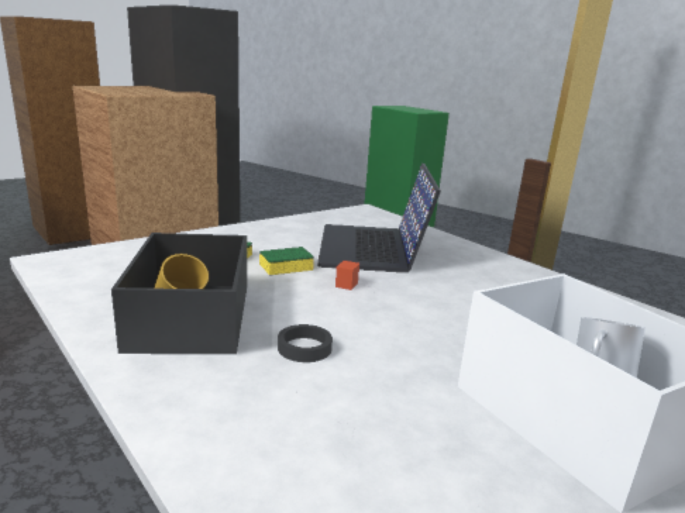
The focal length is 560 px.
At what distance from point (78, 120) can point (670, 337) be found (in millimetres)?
2551

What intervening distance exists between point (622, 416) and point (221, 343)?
2.008ft

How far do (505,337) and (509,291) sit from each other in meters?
0.105

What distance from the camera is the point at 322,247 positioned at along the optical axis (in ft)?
4.855

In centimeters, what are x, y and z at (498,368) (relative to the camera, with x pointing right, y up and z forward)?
(23.0, -16.6, 82.0)

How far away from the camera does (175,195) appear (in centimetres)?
248.4

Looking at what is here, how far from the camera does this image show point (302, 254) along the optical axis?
134.5 cm

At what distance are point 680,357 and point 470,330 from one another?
0.287 m

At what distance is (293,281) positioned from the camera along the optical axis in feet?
4.203

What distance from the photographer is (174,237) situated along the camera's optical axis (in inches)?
46.20

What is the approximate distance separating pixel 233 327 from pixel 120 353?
0.648 ft

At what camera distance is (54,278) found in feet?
3.975

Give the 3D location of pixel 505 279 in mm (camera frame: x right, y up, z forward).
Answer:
(399, -58, 1372)

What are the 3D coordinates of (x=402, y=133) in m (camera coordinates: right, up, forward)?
(0.294, 0.605, 2.783)

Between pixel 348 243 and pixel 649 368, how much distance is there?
85.2 centimetres

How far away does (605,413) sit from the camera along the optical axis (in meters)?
0.670

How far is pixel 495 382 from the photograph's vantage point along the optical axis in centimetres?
82.8

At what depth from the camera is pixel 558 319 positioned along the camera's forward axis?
95.6cm
